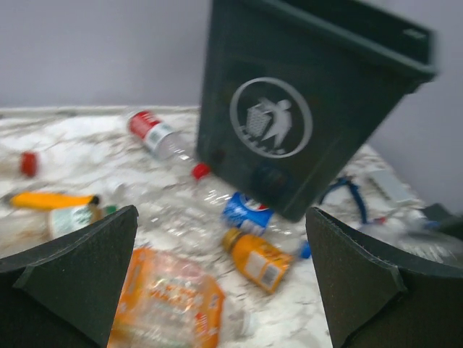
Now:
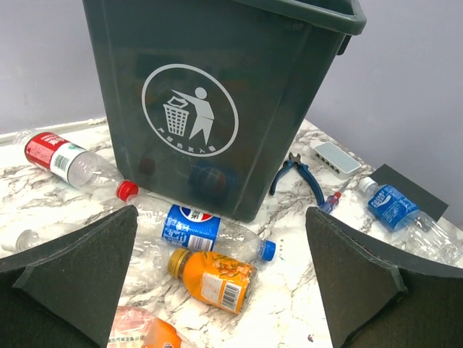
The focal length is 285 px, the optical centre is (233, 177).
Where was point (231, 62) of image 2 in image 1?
[315, 85]
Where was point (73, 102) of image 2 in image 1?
[168, 90]
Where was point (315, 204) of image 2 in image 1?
[358, 222]
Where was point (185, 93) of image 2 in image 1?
[272, 102]
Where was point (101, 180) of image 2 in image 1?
[179, 159]
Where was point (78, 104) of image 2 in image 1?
[171, 92]
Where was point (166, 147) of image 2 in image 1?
[240, 143]
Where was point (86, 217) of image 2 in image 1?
[163, 186]
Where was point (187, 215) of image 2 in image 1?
[245, 203]
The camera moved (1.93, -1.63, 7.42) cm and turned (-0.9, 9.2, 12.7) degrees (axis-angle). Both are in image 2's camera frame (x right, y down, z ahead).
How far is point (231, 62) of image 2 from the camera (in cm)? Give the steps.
In image 1: (315, 85)
Lens distortion: small
Without the rotation = (315, 85) rotated by (0.9, -9.2, -12.7) degrees = (246, 72)
Disparity in x = 246 - 231 = 15 px
Pixels from centre = 246 - 233 = 13 px
Depth = (focal length * move right - pixels from centre * move ahead) / disparity = (285 * 1.93 - 13 * 7.42) / 15 = (550.05 - 96.46) / 15 = 453.59 / 15 = 30.2 cm
